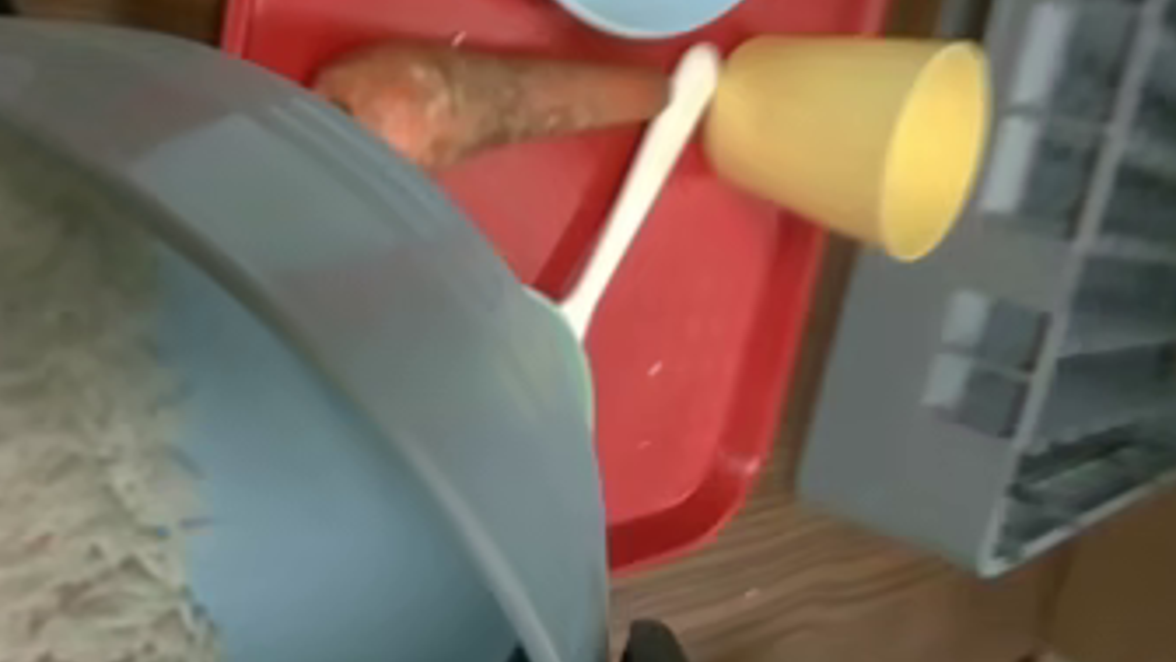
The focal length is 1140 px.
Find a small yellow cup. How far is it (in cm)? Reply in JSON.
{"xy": [852, 113], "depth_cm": 37.9}
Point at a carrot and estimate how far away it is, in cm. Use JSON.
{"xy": [446, 99], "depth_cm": 28.4}
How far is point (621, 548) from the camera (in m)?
0.47
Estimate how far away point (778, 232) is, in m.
0.49
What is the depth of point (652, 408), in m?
0.46
